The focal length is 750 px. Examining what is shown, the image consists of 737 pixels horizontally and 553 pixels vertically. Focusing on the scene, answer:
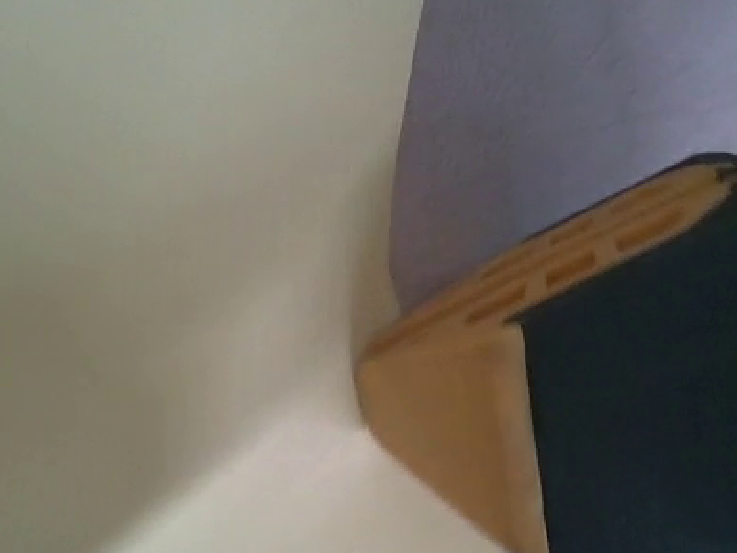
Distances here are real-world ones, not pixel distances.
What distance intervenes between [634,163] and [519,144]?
0.144 feet

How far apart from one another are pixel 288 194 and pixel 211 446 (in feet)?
0.126

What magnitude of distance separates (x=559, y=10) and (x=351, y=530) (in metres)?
0.107

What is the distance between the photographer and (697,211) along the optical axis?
94mm

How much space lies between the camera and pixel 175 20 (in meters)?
0.097

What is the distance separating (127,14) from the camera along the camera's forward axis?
0.306 feet

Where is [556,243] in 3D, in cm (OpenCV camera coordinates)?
(3.1, -0.5, 12.2)

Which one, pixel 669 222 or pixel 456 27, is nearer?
pixel 669 222

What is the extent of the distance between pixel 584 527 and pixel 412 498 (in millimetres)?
45

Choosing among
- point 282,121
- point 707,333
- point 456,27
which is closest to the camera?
point 707,333

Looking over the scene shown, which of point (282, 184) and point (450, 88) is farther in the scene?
point (450, 88)

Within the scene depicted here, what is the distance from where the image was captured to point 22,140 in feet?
0.286

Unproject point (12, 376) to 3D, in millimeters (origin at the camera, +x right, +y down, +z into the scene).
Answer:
(-42, 12, 89)

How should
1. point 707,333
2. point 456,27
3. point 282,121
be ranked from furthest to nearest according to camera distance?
point 456,27 → point 282,121 → point 707,333

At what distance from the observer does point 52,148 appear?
89 millimetres

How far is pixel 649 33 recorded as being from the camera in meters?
0.171

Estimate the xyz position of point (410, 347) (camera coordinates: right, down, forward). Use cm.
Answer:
(0.6, 1.1, 11.3)

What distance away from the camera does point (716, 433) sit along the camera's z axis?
90 millimetres

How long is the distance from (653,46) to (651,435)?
11.3 cm

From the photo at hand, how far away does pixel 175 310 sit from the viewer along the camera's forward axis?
10.2 cm

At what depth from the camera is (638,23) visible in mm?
168

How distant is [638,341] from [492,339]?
1.8cm

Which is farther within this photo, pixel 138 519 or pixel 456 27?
pixel 456 27
